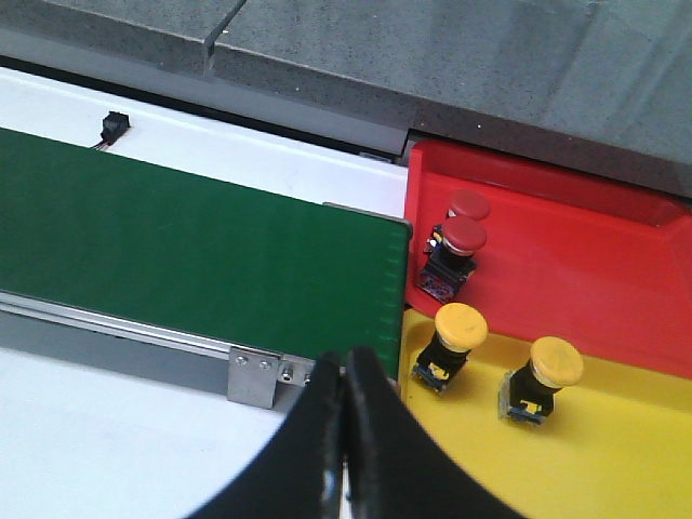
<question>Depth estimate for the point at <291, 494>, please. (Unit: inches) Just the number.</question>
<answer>2.5</answer>
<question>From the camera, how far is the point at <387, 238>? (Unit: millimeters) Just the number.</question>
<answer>431</answer>
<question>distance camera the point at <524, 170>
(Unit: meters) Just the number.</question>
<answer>0.593</answer>
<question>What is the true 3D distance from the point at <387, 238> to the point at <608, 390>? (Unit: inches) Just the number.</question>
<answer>8.7</answer>
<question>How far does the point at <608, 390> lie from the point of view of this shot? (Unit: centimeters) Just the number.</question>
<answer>44.3</answer>
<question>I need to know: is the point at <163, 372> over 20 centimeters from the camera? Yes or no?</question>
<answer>yes</answer>
